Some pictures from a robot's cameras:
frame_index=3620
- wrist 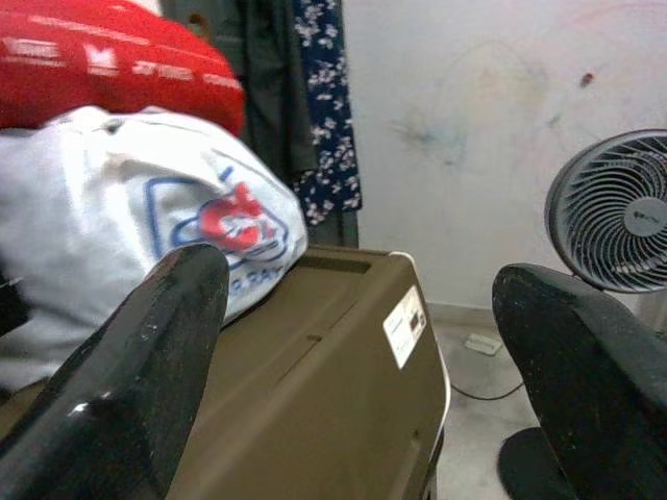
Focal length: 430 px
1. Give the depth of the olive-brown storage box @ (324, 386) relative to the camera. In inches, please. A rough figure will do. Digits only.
12
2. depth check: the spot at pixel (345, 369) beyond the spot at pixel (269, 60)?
no
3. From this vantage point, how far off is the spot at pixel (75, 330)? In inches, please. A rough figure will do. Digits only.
12
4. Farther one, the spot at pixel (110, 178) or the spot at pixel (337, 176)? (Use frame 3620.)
spot at pixel (337, 176)
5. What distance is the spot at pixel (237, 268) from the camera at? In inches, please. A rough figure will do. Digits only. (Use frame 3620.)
15
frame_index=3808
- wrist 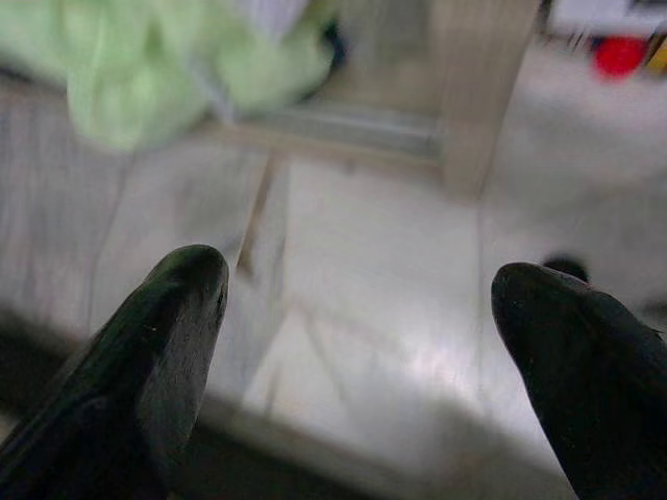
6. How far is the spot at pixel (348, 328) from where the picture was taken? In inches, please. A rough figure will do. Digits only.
27
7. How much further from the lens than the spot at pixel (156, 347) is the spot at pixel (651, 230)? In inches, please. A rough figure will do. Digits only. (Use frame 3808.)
19
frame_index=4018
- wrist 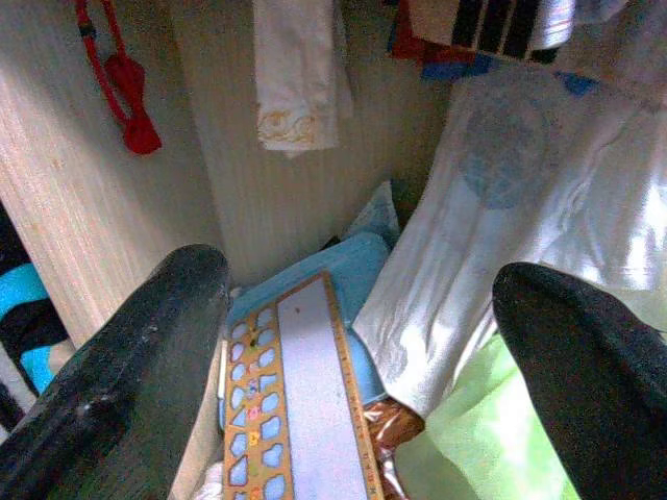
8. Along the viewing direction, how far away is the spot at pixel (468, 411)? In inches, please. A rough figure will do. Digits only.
15
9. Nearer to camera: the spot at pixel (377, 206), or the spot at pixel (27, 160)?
spot at pixel (27, 160)
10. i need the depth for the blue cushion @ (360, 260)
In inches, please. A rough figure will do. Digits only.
24
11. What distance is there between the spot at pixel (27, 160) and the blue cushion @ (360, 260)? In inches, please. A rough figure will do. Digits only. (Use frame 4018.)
16
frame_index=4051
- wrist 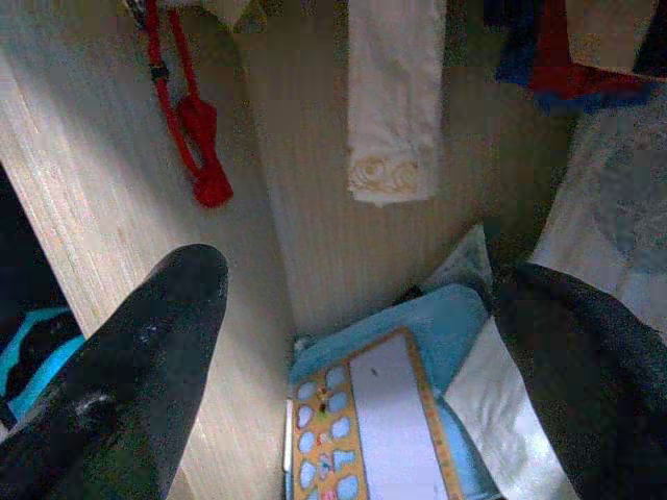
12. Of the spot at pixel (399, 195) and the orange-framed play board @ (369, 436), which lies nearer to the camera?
spot at pixel (399, 195)
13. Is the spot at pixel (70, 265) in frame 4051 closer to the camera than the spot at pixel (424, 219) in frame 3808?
yes
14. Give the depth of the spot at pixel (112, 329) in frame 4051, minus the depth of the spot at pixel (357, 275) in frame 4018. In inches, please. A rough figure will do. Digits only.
-22
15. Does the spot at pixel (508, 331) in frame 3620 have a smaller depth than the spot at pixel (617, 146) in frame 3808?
yes
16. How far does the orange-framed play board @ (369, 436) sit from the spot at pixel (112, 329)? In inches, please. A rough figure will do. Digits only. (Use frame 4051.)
18
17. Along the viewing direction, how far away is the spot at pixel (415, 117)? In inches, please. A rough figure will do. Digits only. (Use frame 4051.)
14
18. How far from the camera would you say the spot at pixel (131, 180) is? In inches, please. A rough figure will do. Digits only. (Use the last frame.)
11
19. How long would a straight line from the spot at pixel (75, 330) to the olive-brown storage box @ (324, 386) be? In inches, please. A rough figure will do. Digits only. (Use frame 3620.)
7
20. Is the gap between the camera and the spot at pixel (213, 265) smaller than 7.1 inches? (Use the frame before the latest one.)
yes
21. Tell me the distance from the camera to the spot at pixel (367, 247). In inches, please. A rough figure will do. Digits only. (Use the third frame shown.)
24
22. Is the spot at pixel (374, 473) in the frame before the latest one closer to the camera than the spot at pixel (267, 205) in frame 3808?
yes
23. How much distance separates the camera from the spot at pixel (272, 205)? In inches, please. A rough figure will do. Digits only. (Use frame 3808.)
28
